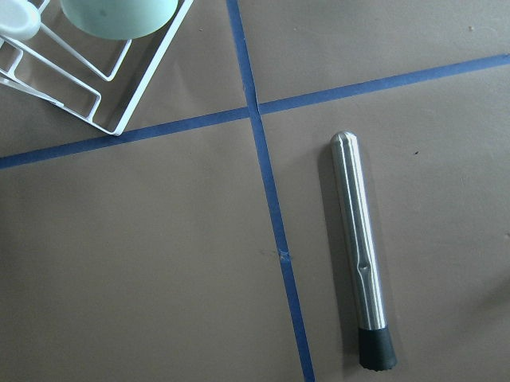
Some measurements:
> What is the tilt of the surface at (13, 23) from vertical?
Around 88°.
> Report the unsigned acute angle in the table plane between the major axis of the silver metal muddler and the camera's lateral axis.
Around 82°.
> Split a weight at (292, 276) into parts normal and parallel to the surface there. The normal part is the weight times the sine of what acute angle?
Around 90°.
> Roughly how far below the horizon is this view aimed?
Around 88°.
